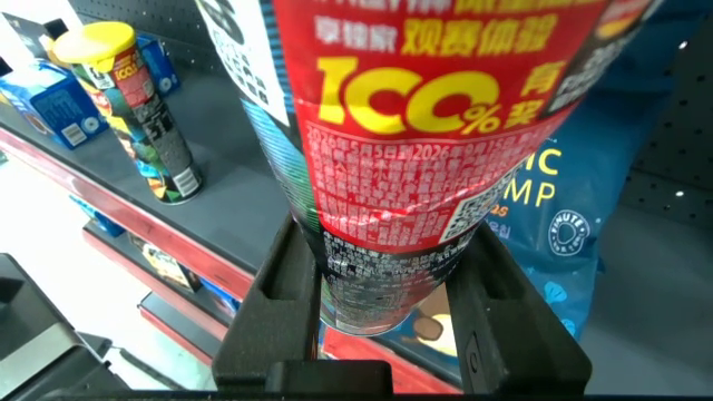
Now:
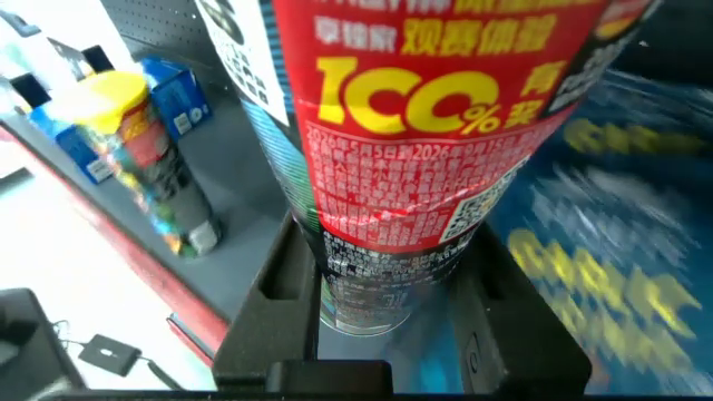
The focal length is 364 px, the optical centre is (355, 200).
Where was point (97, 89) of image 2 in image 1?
[88, 35]
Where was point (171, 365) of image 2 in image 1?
[145, 353]
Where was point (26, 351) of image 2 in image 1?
[13, 306]
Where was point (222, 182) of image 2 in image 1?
[197, 140]
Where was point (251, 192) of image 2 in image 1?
[226, 147]
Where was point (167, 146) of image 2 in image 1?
[153, 91]
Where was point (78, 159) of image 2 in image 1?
[53, 124]
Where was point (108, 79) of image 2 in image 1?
[98, 27]
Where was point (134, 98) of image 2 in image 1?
[125, 42]
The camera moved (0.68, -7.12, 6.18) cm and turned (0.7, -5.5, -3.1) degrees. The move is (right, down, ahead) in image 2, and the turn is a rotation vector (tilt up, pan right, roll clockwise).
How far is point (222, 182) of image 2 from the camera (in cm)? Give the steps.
In image 1: (197, 140)
Lens distortion: small
With the camera's turn undone = (197, 140) rotated by (-0.7, 5.5, 3.1) degrees = (240, 139)
Shift in y = 139 - 182 = -43 px
Pixels from centre = 139 - 200 = -61 px
Depth = (focal length · move down - pixels from centre · move ahead) / shift = (364 · (-7.12) - (-61) · 6.18) / (-43) = (-2591.68 - (-376.98)) / (-43) = -2214.7 / (-43) = 51.5 cm
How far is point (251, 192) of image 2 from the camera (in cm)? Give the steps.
In image 1: (226, 147)
Lens distortion: small
With the camera's turn undone = (226, 147) rotated by (-0.7, 5.5, 3.1) degrees = (267, 147)
Shift in y = 147 - 192 = -45 px
Pixels from centre = 147 - 200 = -53 px
Depth = (focal length · move down - pixels from centre · move ahead) / shift = (364 · (-7.12) - (-53) · 6.18) / (-45) = (-2591.68 - (-327.54)) / (-45) = -2264.14 / (-45) = 50.3 cm
